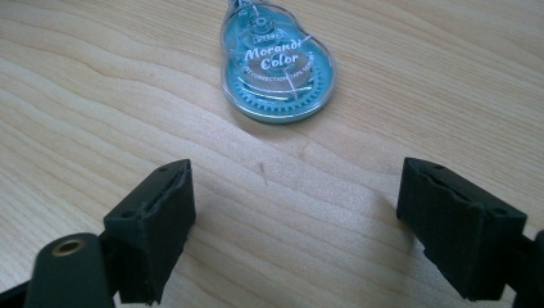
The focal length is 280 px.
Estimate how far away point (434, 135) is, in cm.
12.1
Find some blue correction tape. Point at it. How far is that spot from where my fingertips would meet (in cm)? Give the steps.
Where the fingertips would meet: pixel (293, 170), depth ≈ 11.2 cm
Blue correction tape: pixel (279, 67), depth ≈ 11.9 cm
Ahead = object depth − fingertip depth = 11.9 − 11.2 = 0.7 cm
Right of the fingertips ≈ -0.6 cm
Down from the fingertips ≈ -4.3 cm
Total distance = √(ahead² + right² + down²) = √(0.7² + (-0.6)² + (-4.3)²) = 4.4 cm
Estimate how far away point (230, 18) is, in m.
0.144
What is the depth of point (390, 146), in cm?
11.8
